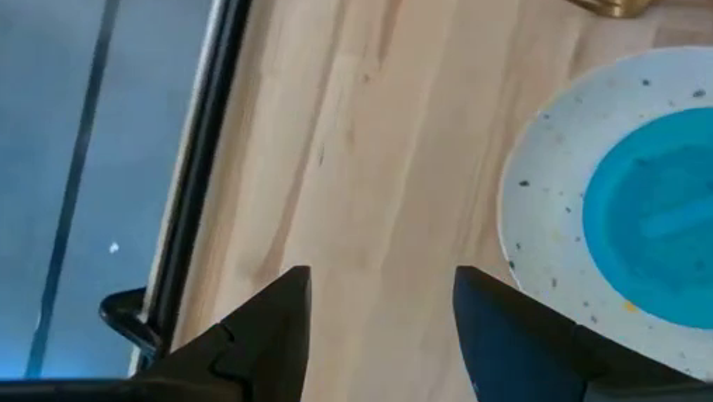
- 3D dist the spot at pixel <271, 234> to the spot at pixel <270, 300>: 30 centimetres.
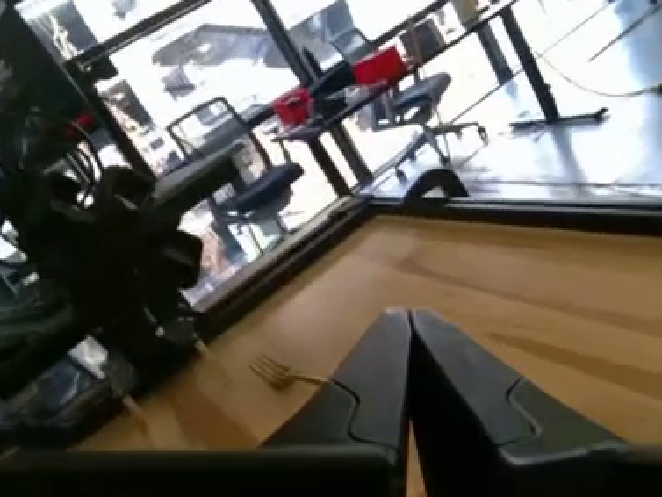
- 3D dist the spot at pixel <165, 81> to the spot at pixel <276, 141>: 99 centimetres.
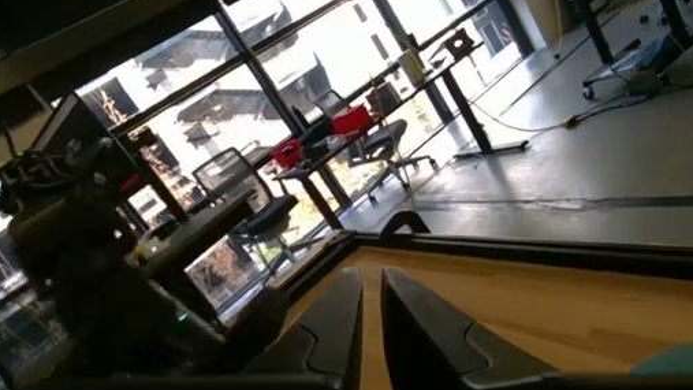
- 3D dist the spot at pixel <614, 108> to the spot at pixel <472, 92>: 177 centimetres.
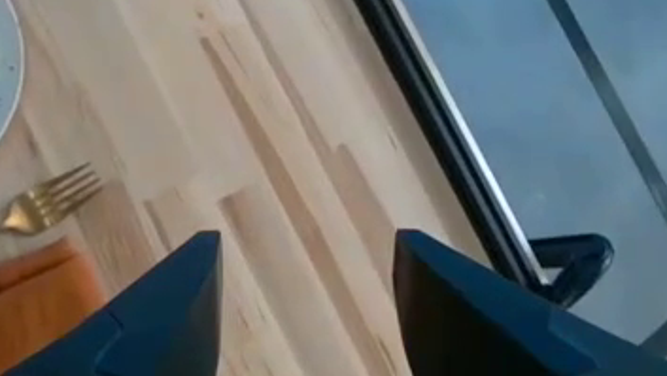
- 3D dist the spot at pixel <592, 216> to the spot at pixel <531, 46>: 56 centimetres.
